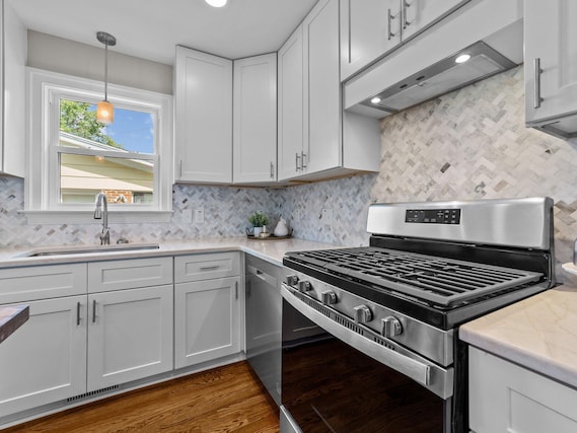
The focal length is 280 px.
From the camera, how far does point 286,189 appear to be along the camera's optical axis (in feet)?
9.19

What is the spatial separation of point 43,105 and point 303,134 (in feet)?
6.38

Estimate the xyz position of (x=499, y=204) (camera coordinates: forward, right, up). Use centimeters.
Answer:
(103, 77, 4)

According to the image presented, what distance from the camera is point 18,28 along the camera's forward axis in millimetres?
1877

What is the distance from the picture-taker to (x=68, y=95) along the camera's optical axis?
218cm

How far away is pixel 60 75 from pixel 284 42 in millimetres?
1707

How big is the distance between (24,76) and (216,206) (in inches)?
64.3

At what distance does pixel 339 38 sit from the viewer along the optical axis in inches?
60.3

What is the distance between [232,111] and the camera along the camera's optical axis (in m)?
2.38

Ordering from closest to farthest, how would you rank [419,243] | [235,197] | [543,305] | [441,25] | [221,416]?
[543,305], [441,25], [419,243], [221,416], [235,197]

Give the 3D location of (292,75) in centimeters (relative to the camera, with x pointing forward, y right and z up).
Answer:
(204, 3, 102)

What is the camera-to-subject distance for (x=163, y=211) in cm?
239

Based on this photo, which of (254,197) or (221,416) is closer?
(221,416)

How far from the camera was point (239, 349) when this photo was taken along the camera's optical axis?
210 centimetres

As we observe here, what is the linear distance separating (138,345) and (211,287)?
56cm

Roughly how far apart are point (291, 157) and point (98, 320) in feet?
5.28

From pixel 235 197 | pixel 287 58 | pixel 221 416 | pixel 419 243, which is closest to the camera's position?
pixel 419 243

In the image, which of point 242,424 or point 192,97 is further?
point 192,97

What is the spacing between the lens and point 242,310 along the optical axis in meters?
2.08

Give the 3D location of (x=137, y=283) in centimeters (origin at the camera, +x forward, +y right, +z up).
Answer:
(177, -96, -42)

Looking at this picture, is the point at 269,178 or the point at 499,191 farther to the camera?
the point at 269,178

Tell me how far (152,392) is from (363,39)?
7.76ft

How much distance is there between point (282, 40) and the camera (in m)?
2.13
